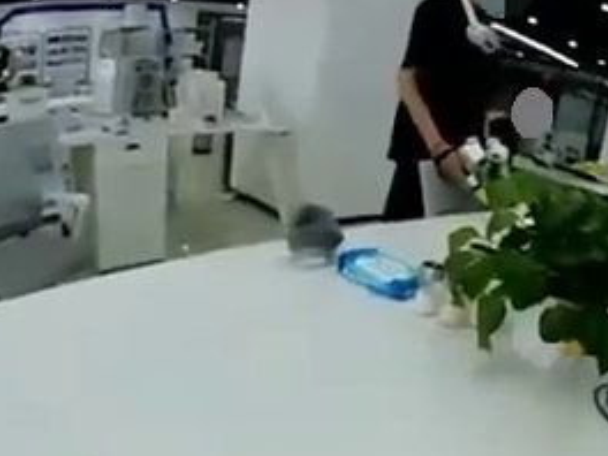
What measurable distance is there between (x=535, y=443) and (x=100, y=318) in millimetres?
672

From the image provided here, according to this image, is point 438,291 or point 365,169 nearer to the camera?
point 438,291

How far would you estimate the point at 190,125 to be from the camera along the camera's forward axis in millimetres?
2765

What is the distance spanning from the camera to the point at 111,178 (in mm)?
2401

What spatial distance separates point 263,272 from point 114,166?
175.7 cm

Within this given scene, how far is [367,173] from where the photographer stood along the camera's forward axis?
11.121 feet

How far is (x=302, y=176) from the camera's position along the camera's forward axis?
3.195 m

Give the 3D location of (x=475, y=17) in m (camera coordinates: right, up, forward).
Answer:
(0.534, 0.732, 1.465)

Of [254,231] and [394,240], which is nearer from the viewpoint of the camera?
[394,240]

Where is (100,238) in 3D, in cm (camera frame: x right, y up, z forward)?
(-107.6, -1.4, 243.5)

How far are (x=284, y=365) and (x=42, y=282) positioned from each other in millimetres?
1719

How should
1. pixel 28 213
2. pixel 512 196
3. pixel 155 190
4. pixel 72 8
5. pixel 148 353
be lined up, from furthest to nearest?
pixel 72 8, pixel 155 190, pixel 28 213, pixel 512 196, pixel 148 353

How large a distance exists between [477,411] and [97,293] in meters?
0.654

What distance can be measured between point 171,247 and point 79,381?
7.962 ft

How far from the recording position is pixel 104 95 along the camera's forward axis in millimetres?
3315

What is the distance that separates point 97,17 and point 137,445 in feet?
20.499

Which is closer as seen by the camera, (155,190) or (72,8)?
(155,190)

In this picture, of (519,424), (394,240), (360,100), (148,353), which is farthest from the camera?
(360,100)

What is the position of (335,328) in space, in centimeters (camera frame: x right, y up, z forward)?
(4.9, -16.0, 77.0)

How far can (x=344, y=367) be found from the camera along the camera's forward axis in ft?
2.185

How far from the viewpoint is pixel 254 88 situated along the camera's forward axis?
367.5 centimetres

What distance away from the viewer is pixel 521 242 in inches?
26.64

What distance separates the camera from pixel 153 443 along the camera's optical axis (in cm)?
49.2
